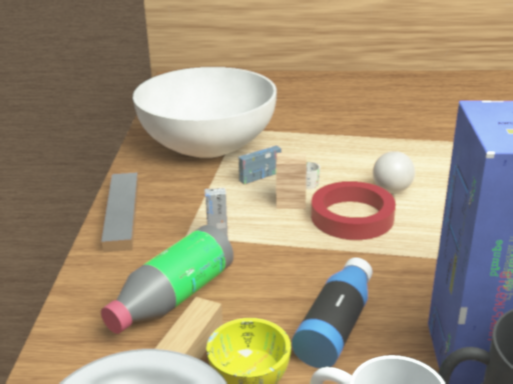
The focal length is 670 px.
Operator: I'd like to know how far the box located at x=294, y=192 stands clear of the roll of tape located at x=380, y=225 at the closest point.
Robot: 0.9 cm
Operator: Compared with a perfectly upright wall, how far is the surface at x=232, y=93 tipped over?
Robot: 26°
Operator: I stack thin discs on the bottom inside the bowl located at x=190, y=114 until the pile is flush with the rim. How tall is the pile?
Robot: 8.4 cm
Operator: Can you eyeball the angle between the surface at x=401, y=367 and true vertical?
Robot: 1°
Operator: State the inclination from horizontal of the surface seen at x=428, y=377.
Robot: 89°
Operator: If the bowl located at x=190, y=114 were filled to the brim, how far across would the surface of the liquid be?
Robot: 20.5 cm
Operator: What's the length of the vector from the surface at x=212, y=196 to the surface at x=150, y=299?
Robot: 16.5 cm
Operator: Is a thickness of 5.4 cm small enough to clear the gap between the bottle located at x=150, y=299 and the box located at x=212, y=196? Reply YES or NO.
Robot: NO
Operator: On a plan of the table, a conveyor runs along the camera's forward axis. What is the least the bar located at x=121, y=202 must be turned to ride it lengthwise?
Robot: 6°
